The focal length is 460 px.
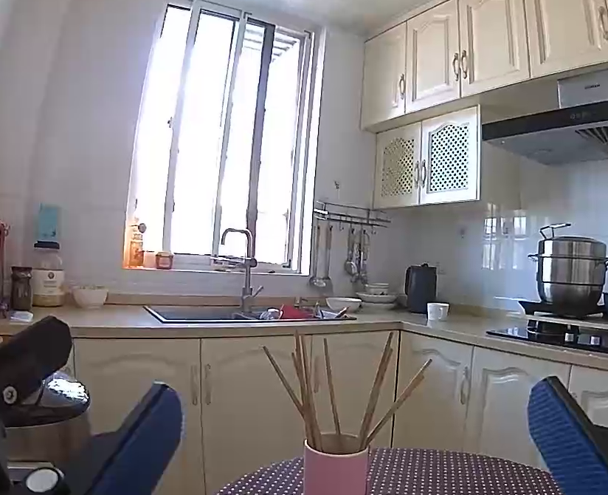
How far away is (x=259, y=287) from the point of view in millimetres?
2175

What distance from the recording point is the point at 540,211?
6.280 ft

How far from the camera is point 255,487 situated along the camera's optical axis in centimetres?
60.8

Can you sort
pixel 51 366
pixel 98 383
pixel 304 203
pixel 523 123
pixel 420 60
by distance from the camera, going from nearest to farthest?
1. pixel 51 366
2. pixel 98 383
3. pixel 523 123
4. pixel 420 60
5. pixel 304 203

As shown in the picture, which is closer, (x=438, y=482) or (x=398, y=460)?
(x=438, y=482)

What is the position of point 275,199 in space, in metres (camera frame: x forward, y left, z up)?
(2.435, 0.152, 0.253)

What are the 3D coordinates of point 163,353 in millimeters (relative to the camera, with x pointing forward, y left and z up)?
(1405, 458, -335)

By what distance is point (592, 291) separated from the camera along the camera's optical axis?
55.55 inches

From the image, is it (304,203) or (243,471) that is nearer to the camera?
(243,471)

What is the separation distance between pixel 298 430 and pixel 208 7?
212.3 centimetres

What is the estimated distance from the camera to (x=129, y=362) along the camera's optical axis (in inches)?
53.23

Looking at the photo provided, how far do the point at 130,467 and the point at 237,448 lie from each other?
1.584 metres

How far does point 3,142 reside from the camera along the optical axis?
1554 mm

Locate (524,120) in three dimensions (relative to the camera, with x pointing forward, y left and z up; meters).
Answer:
(1.497, -0.798, 0.476)

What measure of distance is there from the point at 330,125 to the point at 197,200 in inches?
32.43

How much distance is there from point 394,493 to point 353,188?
6.635ft

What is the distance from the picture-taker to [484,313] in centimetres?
208.7

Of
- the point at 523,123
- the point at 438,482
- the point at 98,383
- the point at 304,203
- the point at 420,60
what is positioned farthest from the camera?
the point at 304,203

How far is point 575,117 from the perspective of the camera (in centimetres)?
130.9

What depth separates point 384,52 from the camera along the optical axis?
2.383m

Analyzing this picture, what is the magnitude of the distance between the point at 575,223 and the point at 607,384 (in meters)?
0.885

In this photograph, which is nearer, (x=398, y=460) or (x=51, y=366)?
(x=51, y=366)

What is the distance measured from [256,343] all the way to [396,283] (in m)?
1.211
